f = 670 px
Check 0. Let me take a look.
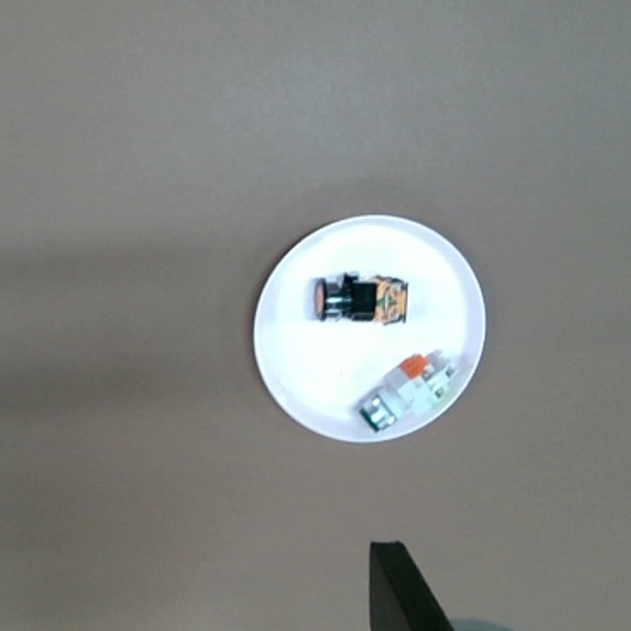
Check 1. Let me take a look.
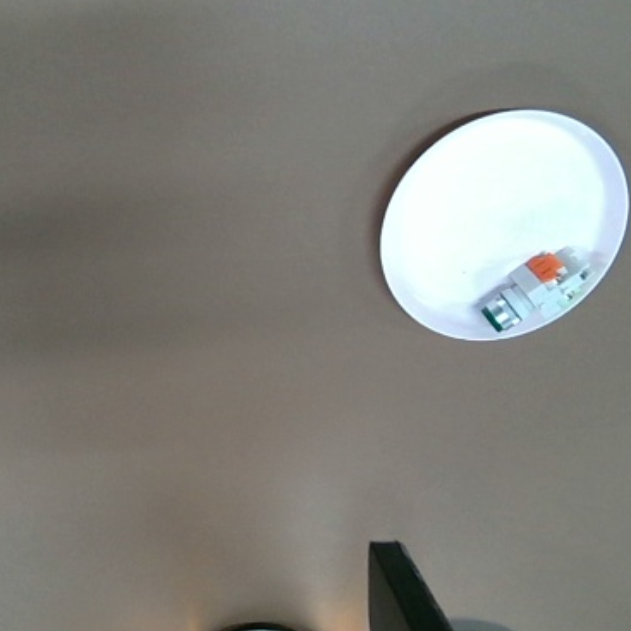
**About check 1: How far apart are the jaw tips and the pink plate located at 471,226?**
around 16.8 inches

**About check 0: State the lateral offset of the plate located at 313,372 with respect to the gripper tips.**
3.7 inches right

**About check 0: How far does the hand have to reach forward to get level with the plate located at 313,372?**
around 15.0 inches

